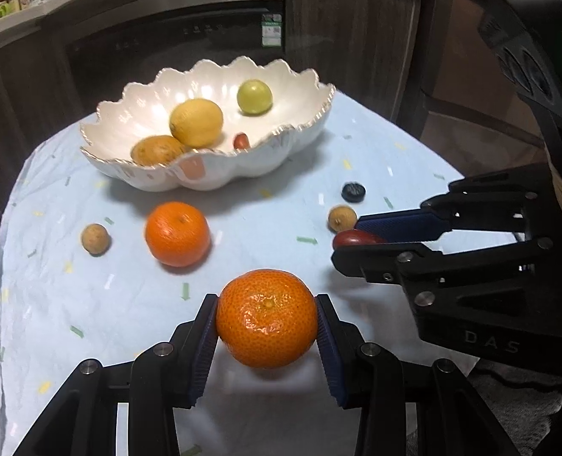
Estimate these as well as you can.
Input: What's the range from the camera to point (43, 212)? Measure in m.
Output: 0.208 m
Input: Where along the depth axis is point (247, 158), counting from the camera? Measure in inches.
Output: 7.3 in
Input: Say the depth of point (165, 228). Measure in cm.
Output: 15.8 cm
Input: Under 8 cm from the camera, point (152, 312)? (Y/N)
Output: N
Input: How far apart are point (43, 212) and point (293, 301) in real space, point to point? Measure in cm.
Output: 30.3 cm
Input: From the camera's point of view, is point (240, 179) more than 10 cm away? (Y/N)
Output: Y
